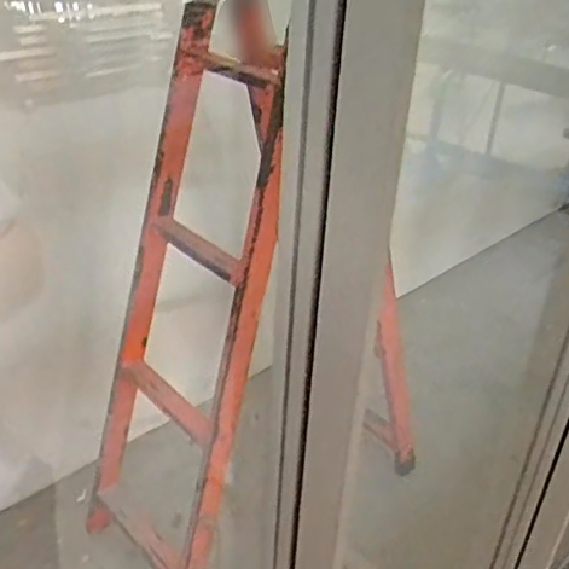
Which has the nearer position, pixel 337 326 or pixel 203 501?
pixel 337 326

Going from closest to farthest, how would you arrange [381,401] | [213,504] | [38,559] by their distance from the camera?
[213,504] → [38,559] → [381,401]

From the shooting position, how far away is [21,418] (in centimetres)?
186.0

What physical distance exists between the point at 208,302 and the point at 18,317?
0.63 metres

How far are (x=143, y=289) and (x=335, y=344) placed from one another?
49.40 inches

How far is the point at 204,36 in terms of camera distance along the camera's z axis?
4.752 feet

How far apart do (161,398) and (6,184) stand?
662 mm

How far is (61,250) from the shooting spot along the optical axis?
185.8cm

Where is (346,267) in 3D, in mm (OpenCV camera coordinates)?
(37, -10, 403)

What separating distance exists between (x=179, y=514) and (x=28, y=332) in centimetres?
64.3

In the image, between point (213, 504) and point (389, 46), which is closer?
point (389, 46)

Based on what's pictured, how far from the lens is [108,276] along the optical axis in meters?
1.96

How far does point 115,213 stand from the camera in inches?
74.90

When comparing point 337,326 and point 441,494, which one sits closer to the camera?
point 337,326

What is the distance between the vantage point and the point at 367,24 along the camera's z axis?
338 millimetres

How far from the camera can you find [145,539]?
170.0 centimetres

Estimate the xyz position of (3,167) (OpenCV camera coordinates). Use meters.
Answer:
(-0.685, -0.285, 1.688)

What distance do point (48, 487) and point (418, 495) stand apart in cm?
110.6

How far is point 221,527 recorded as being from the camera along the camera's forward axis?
150.8cm

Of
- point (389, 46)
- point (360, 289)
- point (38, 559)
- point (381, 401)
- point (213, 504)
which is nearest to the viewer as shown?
point (389, 46)

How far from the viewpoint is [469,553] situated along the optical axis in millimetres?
1754

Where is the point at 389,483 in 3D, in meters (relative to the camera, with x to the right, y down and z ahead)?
(0.335, 0.636, 2.135)

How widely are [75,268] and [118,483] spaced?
1.963 ft
